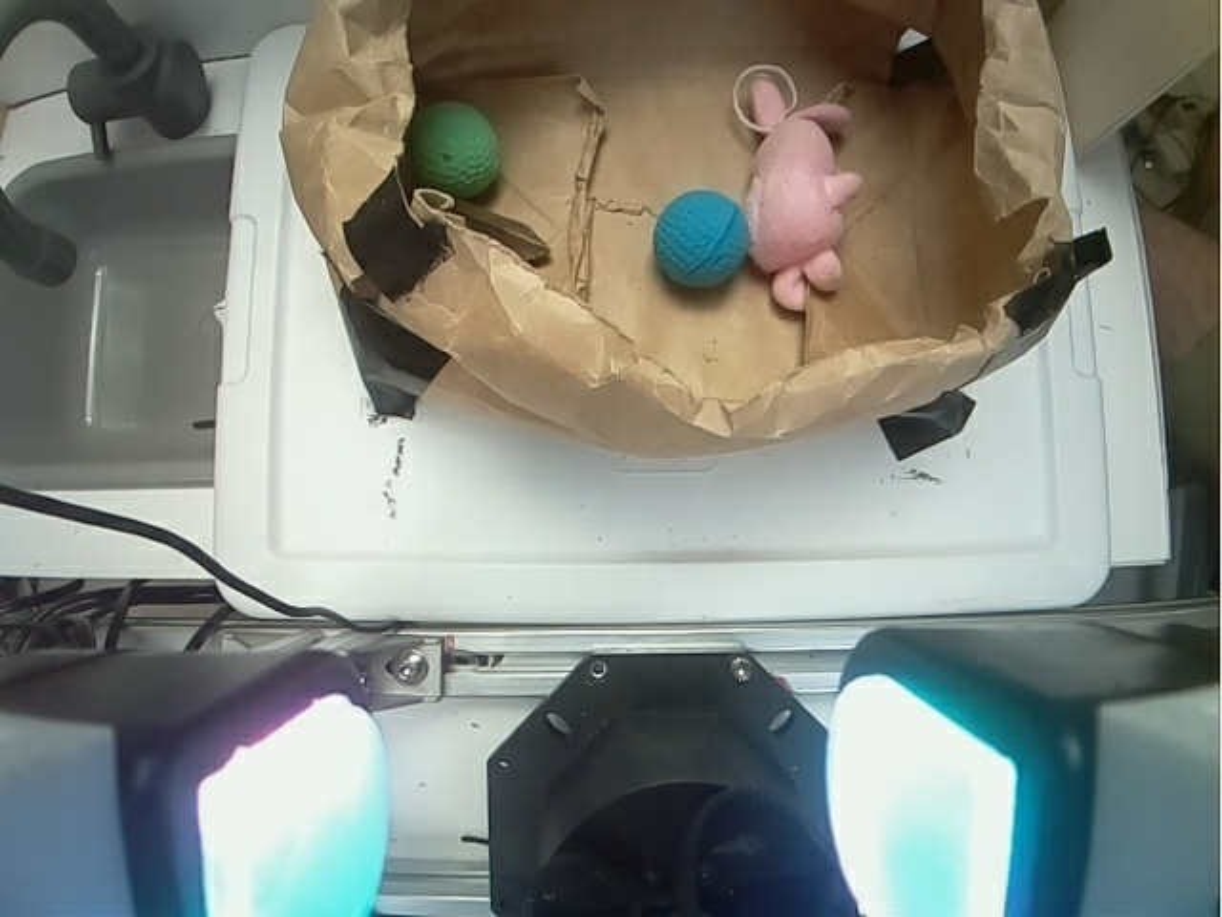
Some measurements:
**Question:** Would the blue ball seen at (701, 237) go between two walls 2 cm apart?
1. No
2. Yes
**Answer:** 1

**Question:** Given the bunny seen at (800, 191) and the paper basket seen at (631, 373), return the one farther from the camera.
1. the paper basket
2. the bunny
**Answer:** 2

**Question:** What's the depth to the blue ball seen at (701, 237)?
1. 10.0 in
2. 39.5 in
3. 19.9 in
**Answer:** 1

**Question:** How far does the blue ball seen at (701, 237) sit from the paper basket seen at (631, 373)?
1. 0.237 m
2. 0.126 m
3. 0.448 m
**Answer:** 2

